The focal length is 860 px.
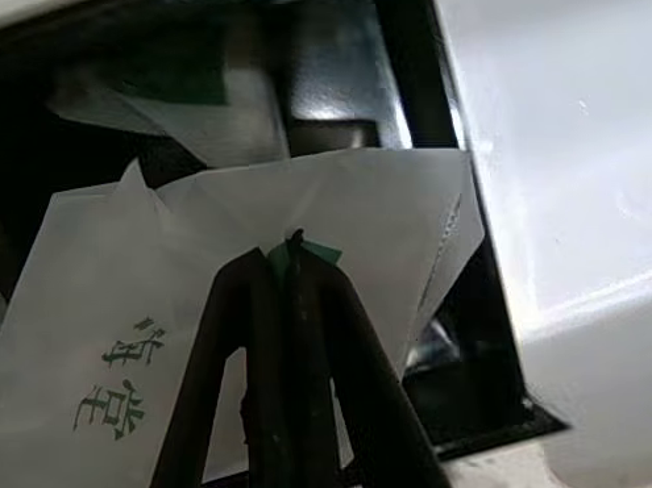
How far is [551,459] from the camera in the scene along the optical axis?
0.23 meters

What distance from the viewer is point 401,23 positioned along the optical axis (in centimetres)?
18.2

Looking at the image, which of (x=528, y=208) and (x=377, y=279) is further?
(x=528, y=208)

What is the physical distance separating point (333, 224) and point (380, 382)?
1.74 inches

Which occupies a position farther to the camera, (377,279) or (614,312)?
(614,312)

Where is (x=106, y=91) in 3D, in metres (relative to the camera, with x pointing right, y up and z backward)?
(-0.046, 0.032, -0.176)

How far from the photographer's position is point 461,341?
20.5cm

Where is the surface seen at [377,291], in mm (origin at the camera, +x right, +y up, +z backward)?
(8, -8, -152)

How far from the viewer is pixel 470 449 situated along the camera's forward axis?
0.17 meters

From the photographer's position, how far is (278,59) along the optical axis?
0.20 metres

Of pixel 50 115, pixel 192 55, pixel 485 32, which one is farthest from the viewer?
pixel 485 32

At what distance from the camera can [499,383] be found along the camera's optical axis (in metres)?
0.19

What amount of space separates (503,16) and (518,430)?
209 mm

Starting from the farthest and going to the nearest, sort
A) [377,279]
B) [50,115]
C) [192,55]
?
[50,115], [192,55], [377,279]

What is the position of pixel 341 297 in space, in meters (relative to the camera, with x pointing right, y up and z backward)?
(0.002, -0.008, -0.125)

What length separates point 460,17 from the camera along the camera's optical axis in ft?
1.09

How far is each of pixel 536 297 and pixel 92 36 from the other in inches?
9.23

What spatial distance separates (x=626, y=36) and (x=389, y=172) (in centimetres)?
23.0

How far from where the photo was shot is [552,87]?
1.127ft

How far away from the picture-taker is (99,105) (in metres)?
0.18

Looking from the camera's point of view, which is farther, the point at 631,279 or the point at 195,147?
the point at 631,279

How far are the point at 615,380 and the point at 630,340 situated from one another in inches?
1.27
